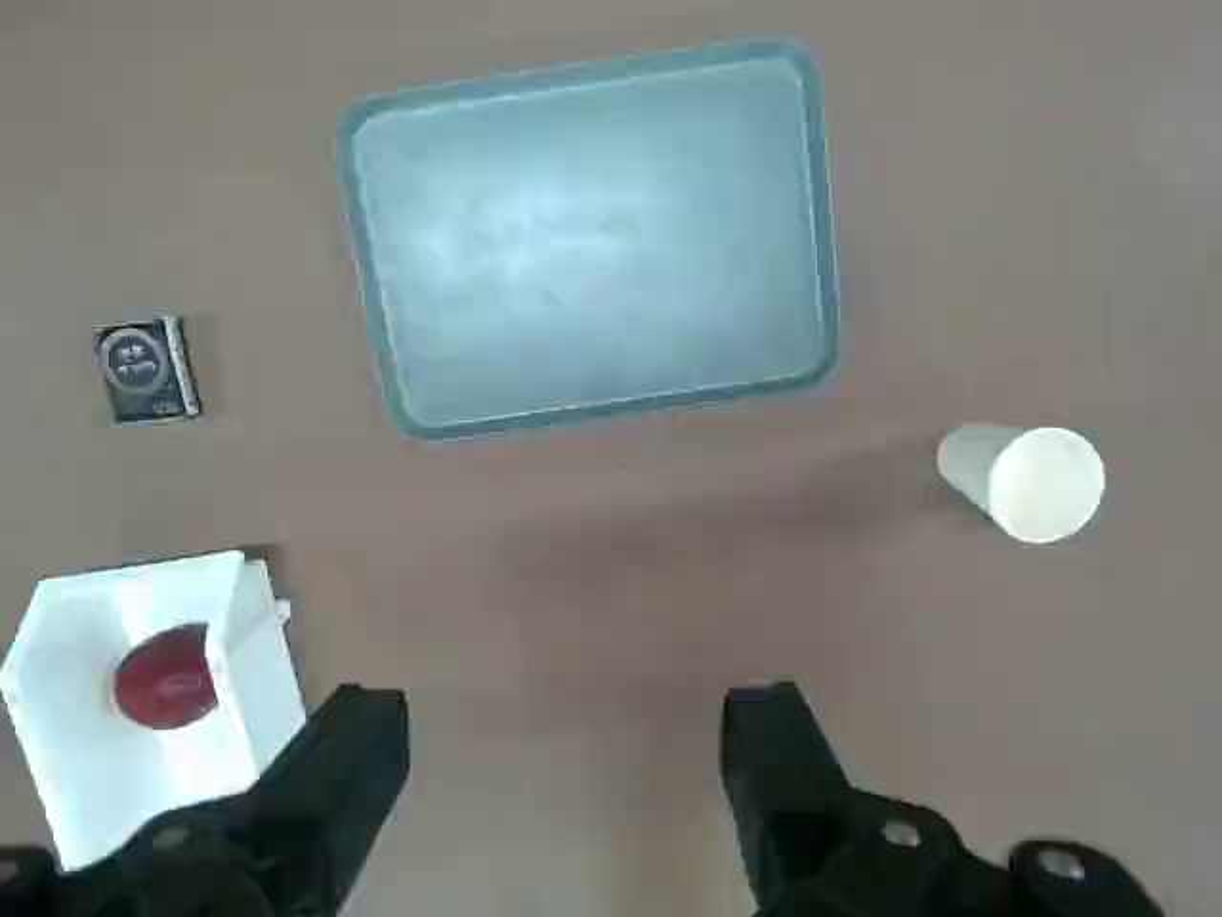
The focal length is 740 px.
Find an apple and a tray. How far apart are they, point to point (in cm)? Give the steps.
Apple: at (165, 682), depth ≈ 54.7 cm
Tray: at (594, 241), depth ≈ 55.2 cm
Difference in the image plane ≈ 46.0 cm
Depth difference = 55.2 − 54.7 = 0.5 cm
Distance = √(difference in the image plane² + depth difference²) = √(46.0² + 0.5²) = 46.0 cm
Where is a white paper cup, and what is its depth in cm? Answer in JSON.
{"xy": [1028, 482], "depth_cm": 49.3}
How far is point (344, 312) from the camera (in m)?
0.56
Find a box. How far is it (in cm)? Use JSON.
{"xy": [115, 784], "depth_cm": 57.8}
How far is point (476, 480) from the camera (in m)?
0.59
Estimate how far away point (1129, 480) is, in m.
0.60
